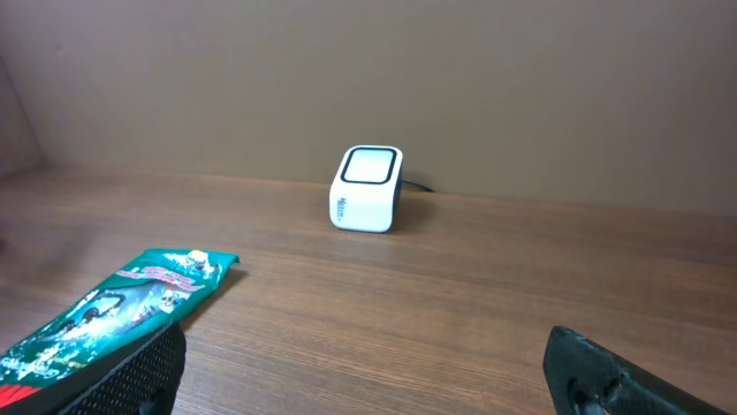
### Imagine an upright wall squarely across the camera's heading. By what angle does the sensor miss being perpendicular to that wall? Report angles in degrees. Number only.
65

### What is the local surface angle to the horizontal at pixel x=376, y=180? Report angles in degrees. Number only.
19

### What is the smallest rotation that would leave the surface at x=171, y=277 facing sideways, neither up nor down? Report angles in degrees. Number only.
84

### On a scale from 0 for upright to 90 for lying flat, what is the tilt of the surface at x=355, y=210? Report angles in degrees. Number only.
5

